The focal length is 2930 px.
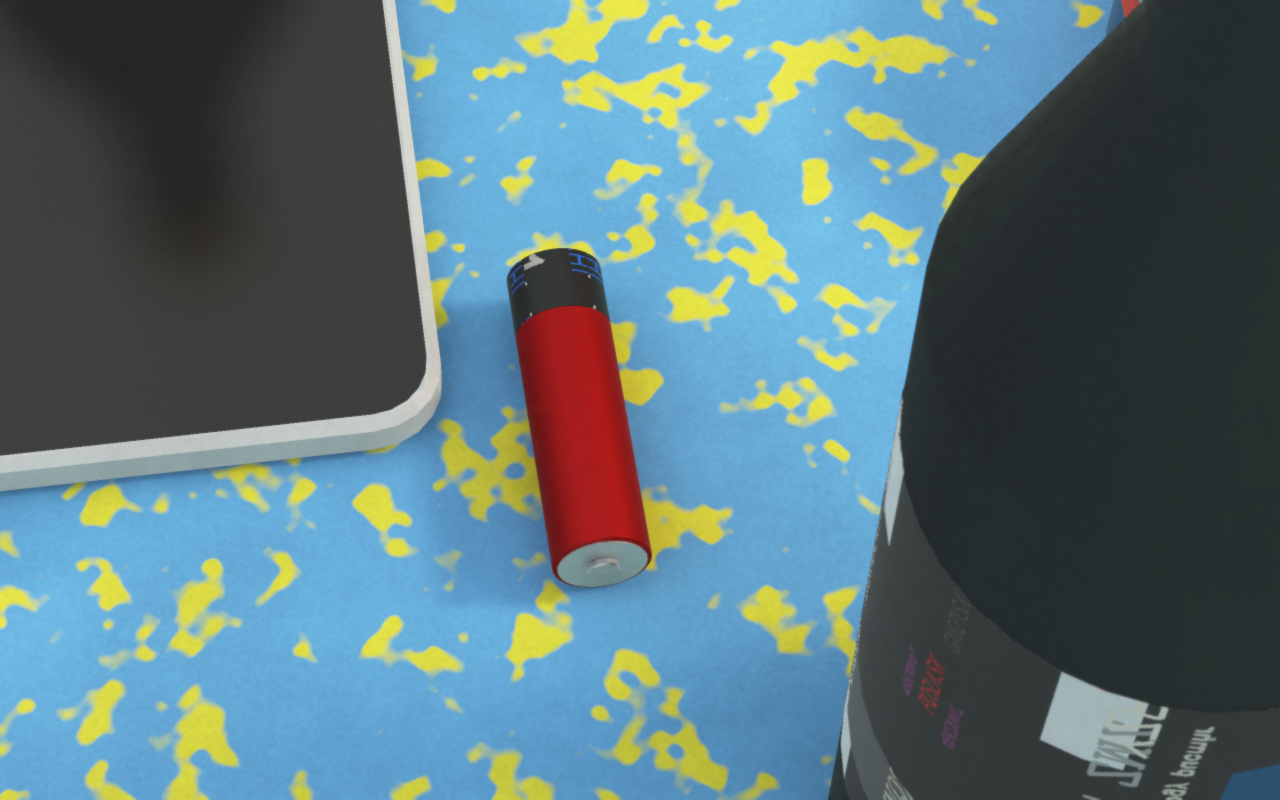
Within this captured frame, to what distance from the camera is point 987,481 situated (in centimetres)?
27.2

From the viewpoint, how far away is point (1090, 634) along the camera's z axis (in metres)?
0.278

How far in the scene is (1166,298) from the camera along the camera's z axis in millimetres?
248

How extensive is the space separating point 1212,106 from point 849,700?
13.4 cm

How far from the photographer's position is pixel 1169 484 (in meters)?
0.258

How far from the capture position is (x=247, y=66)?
45.7 centimetres

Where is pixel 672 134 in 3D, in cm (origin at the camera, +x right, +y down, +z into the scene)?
(0.5, -4.2, 46.2)

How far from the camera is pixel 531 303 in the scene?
430mm

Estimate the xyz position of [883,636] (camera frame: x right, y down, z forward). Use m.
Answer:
(0.027, 0.026, 0.321)

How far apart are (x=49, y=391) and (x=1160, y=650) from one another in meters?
0.203

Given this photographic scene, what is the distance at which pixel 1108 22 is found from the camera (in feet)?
1.529

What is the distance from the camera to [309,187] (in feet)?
1.460

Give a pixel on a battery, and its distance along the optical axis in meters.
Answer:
[578, 419], 0.418 meters

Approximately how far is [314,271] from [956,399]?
183 mm

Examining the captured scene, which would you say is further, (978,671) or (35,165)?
(35,165)

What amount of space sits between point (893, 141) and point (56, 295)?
0.132m

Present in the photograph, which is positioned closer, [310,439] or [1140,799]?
[1140,799]

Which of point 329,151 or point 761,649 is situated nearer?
point 761,649
